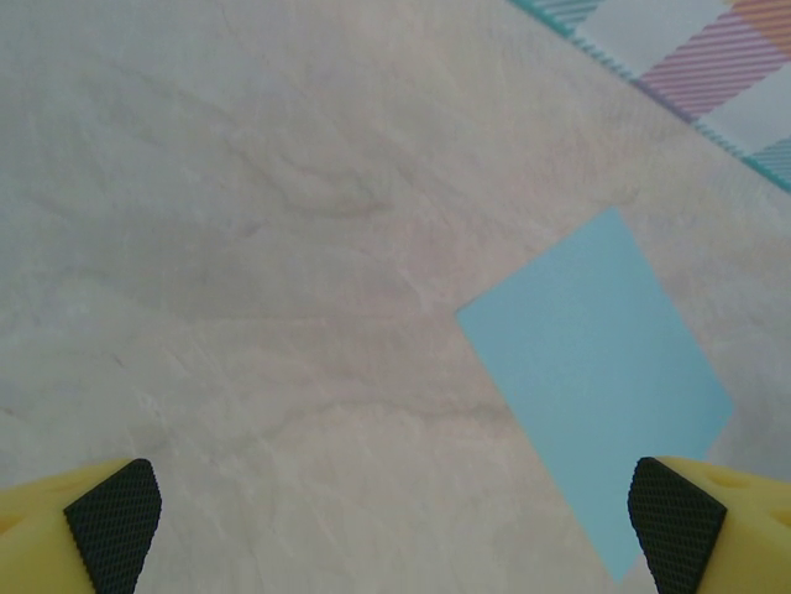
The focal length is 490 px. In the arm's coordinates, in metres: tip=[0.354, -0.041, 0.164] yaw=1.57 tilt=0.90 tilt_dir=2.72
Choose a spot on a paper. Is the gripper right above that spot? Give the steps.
Paper: pixel (600, 384)
Spot straight below the gripper: (241, 476)
Offset right in the picture: about 0.231 m
Offset up in the picture: about 0.056 m
Picture right, in the arm's axes = (cos(yaw), sin(yaw)) = (cos(1.57), sin(1.57)) = (0.001, 1.000)
Picture up, in the arm's axes = (-sin(yaw), cos(yaw)) = (-1.000, 0.001)
Move = offset right * picture right + offset up * picture up = 0.231 * (0.001, 1.000) + 0.056 * (-1.000, 0.001) = (-0.056, 0.231) m
New position = tip + move = (0.354, -0.041) + (-0.056, 0.231) = (0.298, 0.190) m
Length of the move = sqrt((-0.056)^2 + 0.231^2) = 0.238 m
Lined up (within 0.02 m)? 0.238 >= 0.02, so no
